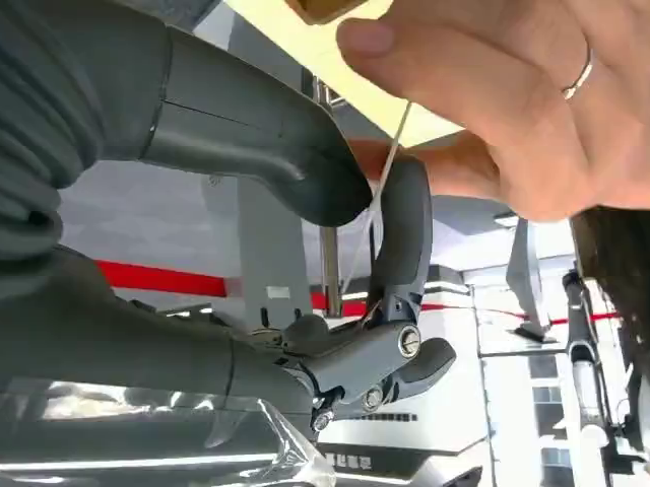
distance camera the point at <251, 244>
1090 millimetres
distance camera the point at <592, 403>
1540 millimetres
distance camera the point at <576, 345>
1580 millimetres
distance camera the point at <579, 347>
1573 millimetres
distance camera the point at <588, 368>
1557 millimetres
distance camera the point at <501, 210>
3190 millimetres
